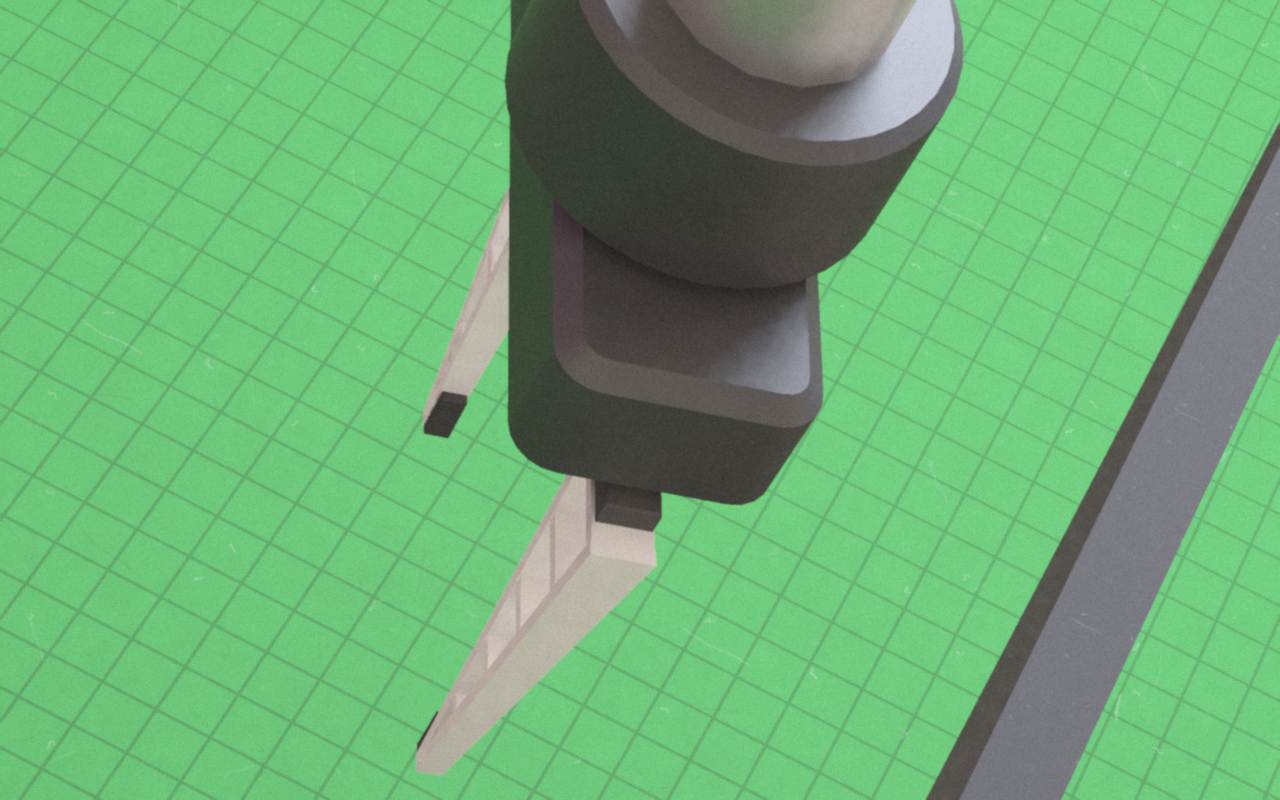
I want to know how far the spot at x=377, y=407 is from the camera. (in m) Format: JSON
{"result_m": 1.98}
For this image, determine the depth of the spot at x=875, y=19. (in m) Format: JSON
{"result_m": 0.68}
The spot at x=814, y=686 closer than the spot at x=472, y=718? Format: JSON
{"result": false}
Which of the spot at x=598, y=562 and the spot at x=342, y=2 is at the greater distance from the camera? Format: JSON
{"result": "spot at x=342, y=2"}
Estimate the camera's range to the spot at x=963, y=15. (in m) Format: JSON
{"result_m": 2.24}
